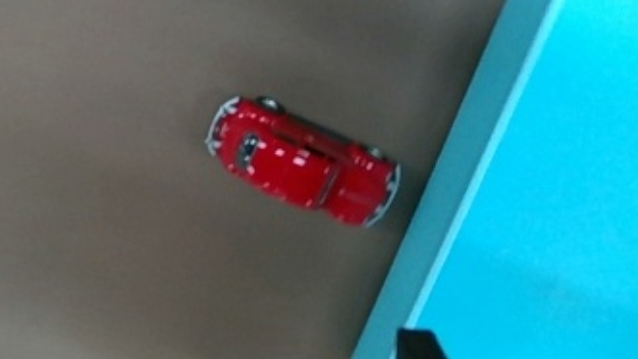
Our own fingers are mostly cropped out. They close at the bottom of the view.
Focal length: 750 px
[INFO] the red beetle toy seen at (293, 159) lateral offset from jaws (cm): 4.8 right
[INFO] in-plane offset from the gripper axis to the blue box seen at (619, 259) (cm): 24.9 right and 8.5 down
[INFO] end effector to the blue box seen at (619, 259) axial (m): 0.276
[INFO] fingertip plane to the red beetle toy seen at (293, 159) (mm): 256
